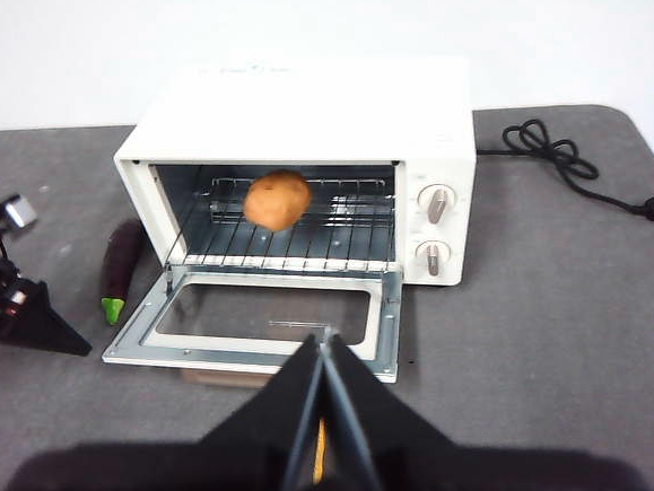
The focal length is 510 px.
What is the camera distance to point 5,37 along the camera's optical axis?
0.873m

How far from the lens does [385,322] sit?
0.529 m

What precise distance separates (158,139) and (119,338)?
20.8 centimetres

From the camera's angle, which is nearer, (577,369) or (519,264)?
(577,369)

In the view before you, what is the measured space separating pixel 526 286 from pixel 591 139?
35.5 centimetres

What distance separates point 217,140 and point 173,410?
28.3 centimetres

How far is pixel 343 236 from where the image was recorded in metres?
0.649

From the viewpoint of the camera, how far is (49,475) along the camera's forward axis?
0.053 metres

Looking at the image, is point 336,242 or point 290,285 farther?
point 336,242

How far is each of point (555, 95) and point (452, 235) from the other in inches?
20.07

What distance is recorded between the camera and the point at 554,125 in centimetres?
86.2

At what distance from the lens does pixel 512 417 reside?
1.622 ft

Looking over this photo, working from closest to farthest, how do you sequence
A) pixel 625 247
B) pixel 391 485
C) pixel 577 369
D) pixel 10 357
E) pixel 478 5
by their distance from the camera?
pixel 391 485 → pixel 577 369 → pixel 10 357 → pixel 625 247 → pixel 478 5

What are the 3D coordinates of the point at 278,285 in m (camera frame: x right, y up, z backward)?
(-0.057, -0.047, -0.601)

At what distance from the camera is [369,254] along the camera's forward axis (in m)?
0.611

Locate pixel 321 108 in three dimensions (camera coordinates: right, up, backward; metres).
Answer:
(-0.006, 0.148, -0.551)

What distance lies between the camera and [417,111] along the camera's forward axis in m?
0.530

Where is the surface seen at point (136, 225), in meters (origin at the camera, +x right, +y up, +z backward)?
(-0.263, 0.028, -0.705)

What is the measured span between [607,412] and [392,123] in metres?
0.350

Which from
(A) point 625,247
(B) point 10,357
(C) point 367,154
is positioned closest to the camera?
(C) point 367,154

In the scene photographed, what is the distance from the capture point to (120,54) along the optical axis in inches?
34.63

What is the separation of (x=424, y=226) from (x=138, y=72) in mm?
639

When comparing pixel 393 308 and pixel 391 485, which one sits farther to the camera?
pixel 393 308
